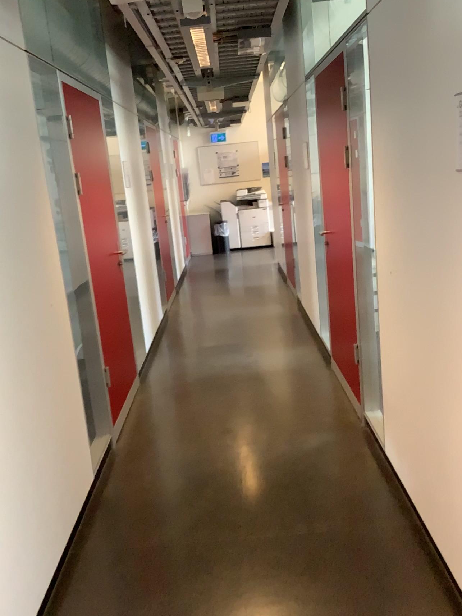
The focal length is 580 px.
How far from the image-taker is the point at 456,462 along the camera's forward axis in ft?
6.43

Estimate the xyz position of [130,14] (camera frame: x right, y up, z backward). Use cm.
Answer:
(-49, 142, -275)

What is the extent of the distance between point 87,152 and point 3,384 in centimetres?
195

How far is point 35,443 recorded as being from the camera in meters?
2.19

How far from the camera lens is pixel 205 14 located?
8.83 feet

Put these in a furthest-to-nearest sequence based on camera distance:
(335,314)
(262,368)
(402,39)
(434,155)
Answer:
1. (262,368)
2. (335,314)
3. (402,39)
4. (434,155)

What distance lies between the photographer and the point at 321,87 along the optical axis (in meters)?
3.78

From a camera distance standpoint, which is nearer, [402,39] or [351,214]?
[402,39]

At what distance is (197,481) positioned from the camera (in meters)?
3.02

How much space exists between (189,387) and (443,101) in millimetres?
3039

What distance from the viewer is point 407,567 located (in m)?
2.26

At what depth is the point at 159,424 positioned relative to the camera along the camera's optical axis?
147 inches

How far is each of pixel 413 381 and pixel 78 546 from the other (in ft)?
5.27

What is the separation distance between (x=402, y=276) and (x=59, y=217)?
1697 mm

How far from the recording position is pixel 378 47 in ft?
7.80

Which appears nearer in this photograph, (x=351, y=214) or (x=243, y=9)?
(x=243, y=9)

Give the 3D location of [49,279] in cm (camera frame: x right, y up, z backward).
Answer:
(-80, 13, -252)

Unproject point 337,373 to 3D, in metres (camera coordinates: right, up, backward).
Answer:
(0.75, -0.46, -4.08)

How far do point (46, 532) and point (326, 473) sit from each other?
1395mm

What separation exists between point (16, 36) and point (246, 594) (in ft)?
7.97

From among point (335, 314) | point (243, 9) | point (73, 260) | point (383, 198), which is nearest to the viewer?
point (383, 198)

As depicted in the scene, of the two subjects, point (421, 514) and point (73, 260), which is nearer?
point (421, 514)

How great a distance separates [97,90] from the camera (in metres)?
4.07
